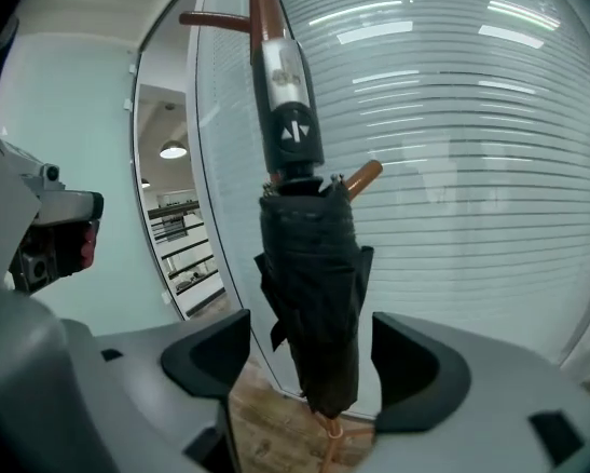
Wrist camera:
Locate the folded black umbrella with one point.

(x=312, y=285)

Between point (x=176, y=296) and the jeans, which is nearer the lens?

I don't see any jeans in this image.

